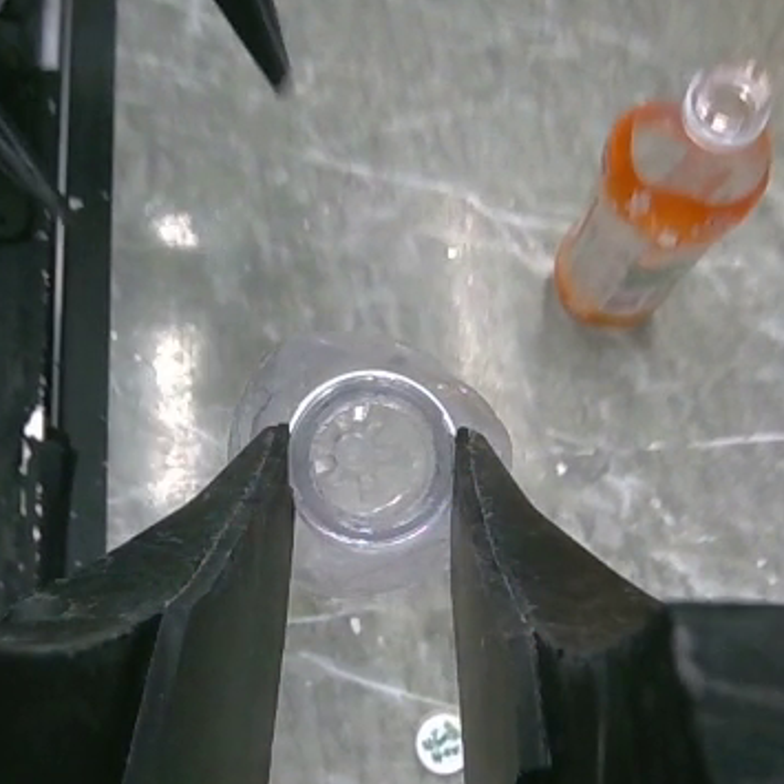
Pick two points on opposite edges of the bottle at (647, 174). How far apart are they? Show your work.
True span ~ 6.3 cm
Edge pixels: (610, 138), (716, 241)
Apparent span = sqrt((716 - 610)**2 + (241 - 138)**2) = 148 px
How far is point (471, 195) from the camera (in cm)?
53.8
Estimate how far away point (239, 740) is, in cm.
9.1
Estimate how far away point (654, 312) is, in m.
0.520
